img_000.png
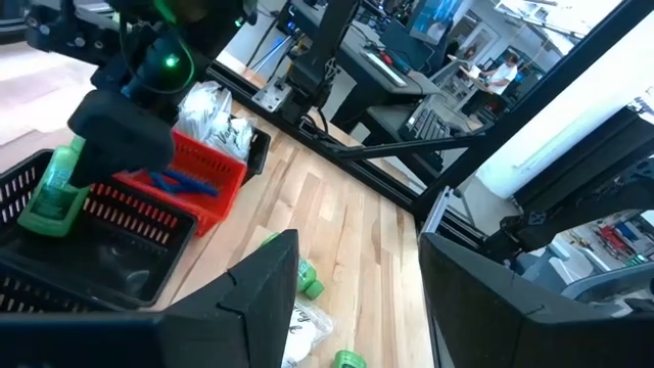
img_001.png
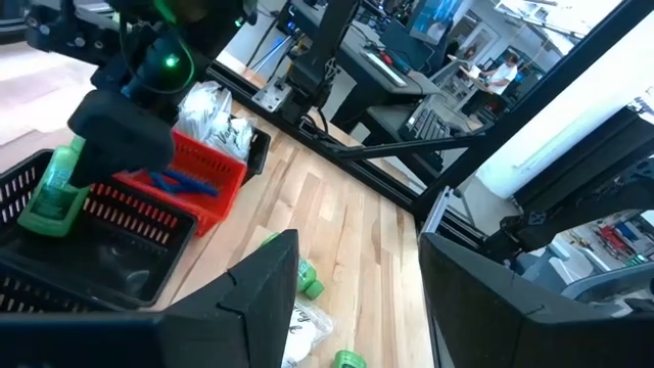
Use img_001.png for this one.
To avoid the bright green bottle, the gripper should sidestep right.
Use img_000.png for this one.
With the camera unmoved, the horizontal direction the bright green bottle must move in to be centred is right.
